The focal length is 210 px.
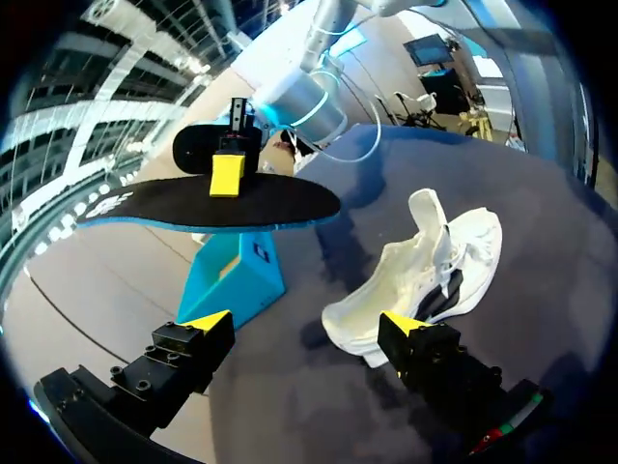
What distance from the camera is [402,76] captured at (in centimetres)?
165.2

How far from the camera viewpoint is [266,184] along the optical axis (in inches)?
6.48

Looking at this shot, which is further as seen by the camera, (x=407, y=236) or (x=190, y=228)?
(x=407, y=236)

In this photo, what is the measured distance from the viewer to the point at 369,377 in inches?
9.12

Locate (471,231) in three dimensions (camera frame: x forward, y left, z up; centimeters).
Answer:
(19.7, -20.9, 0.7)

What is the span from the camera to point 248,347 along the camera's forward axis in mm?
423

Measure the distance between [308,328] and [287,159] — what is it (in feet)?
7.167

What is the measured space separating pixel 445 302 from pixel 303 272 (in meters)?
0.337

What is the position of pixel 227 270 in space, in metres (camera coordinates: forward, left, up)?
(0.775, 0.321, -0.133)

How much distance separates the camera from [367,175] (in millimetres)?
574

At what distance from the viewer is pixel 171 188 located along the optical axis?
0.136 meters

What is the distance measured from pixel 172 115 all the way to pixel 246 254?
6.786 meters

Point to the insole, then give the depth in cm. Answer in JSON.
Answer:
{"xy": [213, 203], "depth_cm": 13.0}

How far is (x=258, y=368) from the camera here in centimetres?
36.2

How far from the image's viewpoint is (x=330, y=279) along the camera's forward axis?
41.2 centimetres

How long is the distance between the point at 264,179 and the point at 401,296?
0.210m

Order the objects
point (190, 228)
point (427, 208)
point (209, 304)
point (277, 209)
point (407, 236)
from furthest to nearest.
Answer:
point (209, 304) > point (407, 236) > point (427, 208) > point (277, 209) > point (190, 228)

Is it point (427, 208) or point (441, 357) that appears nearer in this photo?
point (441, 357)
